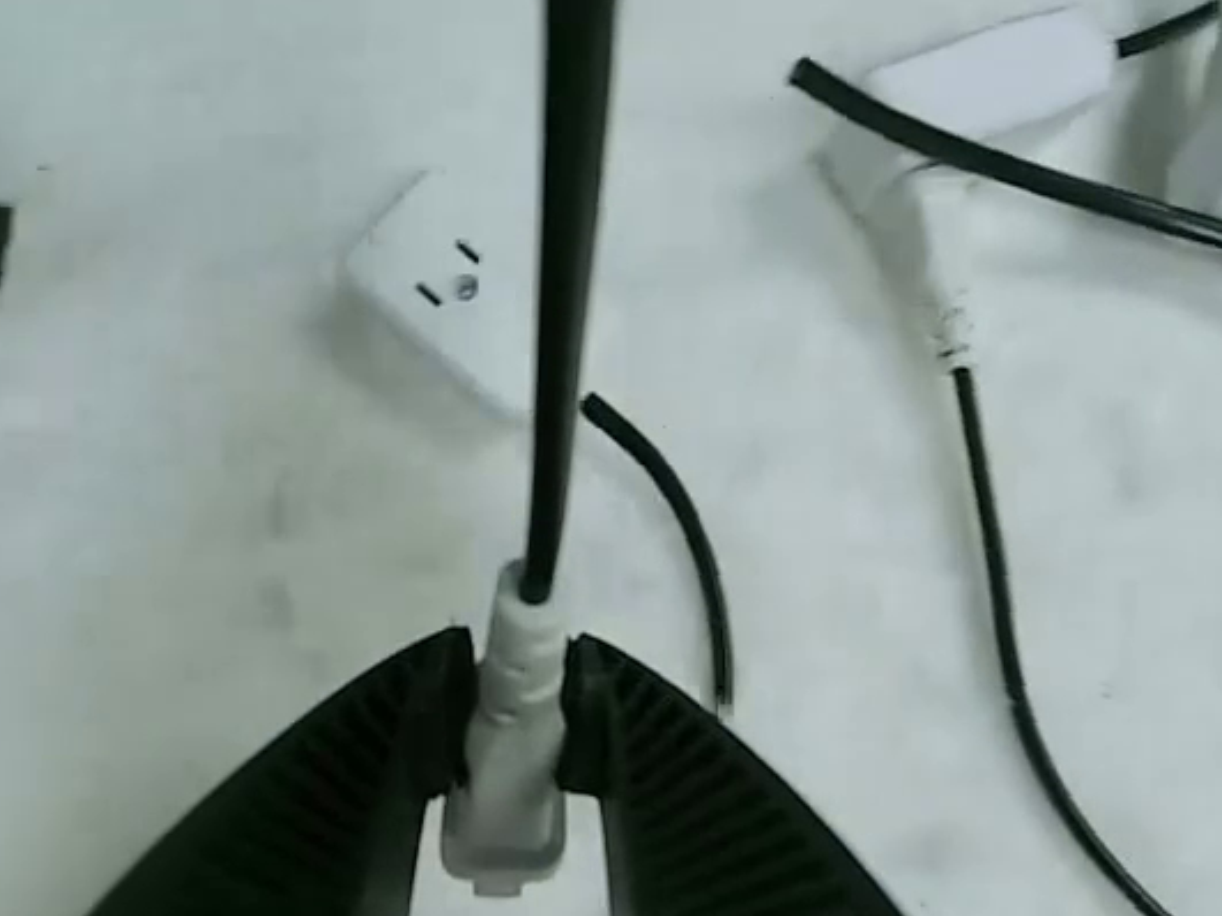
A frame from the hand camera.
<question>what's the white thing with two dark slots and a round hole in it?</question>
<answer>it's a power outlet.</answer>
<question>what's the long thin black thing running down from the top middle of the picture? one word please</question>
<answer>cable</answer>
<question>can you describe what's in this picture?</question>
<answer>a black gripper is holding a white plug with a black cord over a pale surface, with a white outlet, another plugged-in connector and some black cables around it.</answer>
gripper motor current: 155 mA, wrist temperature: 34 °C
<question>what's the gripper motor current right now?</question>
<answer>the gripper motor current is 155 mA.</answer>
